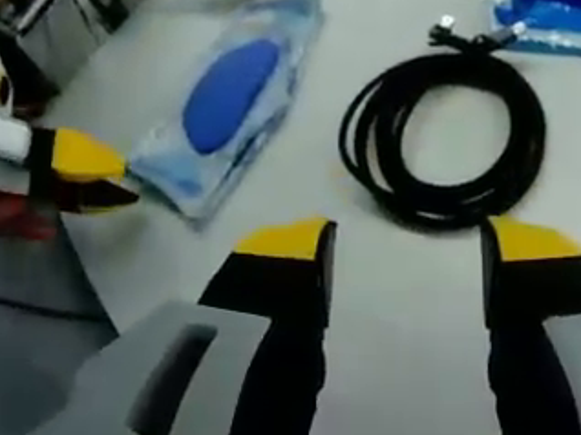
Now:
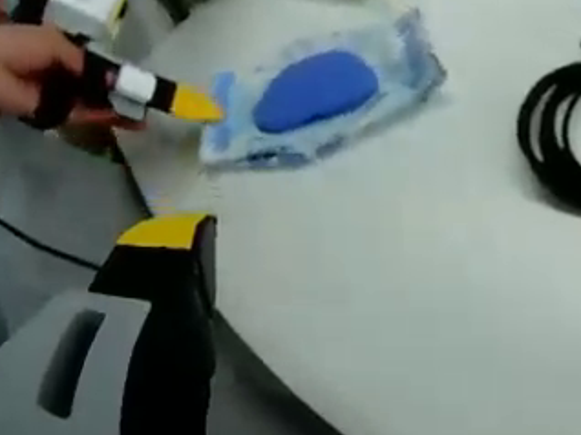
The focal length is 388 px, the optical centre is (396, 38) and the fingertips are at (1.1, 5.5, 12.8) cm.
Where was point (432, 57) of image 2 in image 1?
[290, 66]
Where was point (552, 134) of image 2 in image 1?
[384, 140]
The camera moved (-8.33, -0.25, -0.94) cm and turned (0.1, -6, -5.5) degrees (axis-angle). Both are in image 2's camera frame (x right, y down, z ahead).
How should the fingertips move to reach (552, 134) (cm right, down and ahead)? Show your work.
In image 1: (384, 140)
Lens distortion: too large to triangulate
Depth by eye ~ 21.6 cm
Right of the camera ~ 9.4 cm
Down from the camera ~ 5.8 cm
Offset = (right, down, depth) - fingertips = (9.4, 5.8, 21.6) - (1.1, 5.5, 12.8) = (8.3, 0.3, 8.8) cm
Between the fingers? no
